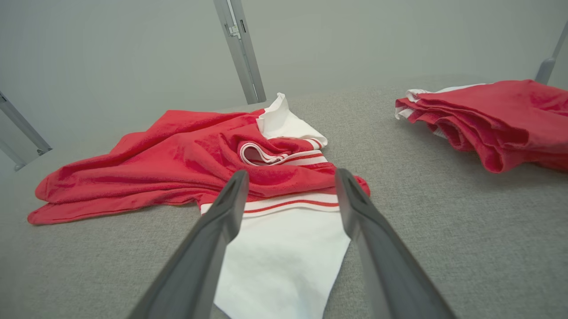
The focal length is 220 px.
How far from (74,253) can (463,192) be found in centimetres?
39.4

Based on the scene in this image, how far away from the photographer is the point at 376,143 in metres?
0.26

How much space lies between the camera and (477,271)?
0.484 feet

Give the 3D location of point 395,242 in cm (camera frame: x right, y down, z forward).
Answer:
(3.5, 2.6, 7.0)

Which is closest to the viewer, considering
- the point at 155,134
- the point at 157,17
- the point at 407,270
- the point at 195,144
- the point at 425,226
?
the point at 407,270

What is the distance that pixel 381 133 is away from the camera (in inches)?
10.93

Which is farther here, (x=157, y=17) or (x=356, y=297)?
(x=157, y=17)

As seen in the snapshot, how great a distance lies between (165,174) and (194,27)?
1.966ft

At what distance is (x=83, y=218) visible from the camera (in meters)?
0.26

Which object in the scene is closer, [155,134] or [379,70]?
[155,134]

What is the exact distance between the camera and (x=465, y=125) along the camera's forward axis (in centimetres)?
19.1

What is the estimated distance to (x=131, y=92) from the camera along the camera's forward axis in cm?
80.1

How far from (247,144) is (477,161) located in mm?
233

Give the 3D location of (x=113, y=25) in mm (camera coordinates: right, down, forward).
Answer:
(-542, -422, 666)

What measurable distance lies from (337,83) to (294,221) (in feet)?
2.17

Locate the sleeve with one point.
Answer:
(284, 248)

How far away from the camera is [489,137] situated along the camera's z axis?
6.97 inches

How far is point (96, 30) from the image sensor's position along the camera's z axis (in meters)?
0.68
